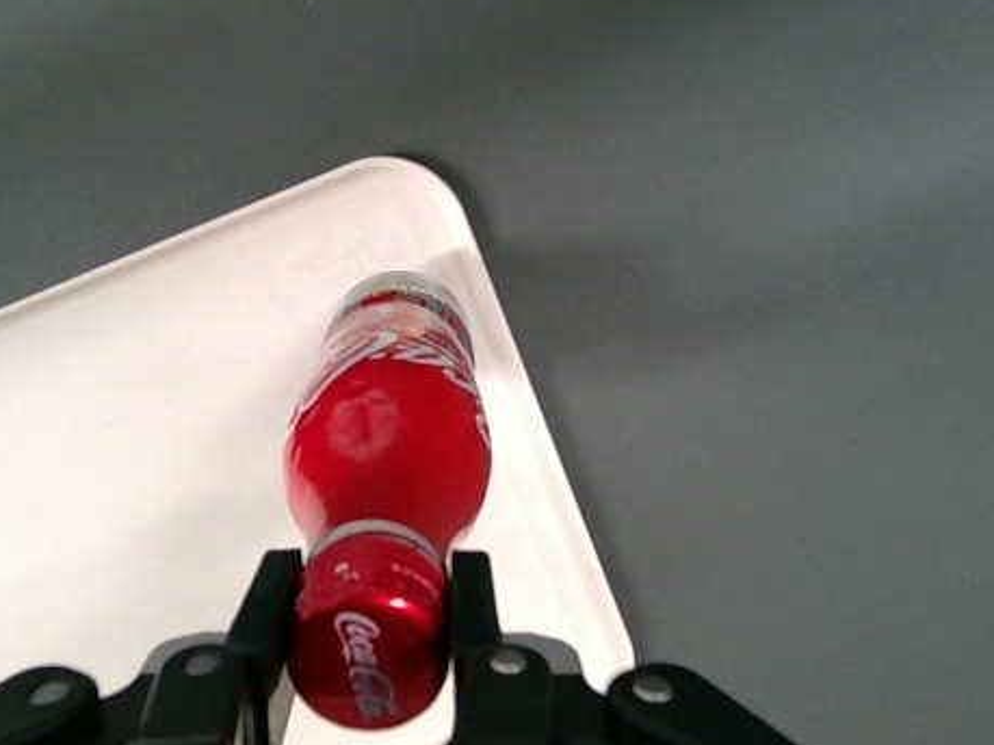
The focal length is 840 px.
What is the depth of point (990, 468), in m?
0.341
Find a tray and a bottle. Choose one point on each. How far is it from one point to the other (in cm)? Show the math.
Tray: pixel (40, 486), depth ≈ 36.9 cm
Bottle: pixel (386, 464), depth ≈ 16.8 cm
Gap in the image plane ≈ 16.8 cm
Depth gap = 36.9 - 16.8 = 20.1 cm
Straight-line distance = sqrt(gap in the image plane^2 + depth gap^2) = sqrt(16.8^2 + 20.1^2) = 26.2 cm
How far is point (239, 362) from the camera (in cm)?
35.2
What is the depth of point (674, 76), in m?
0.320
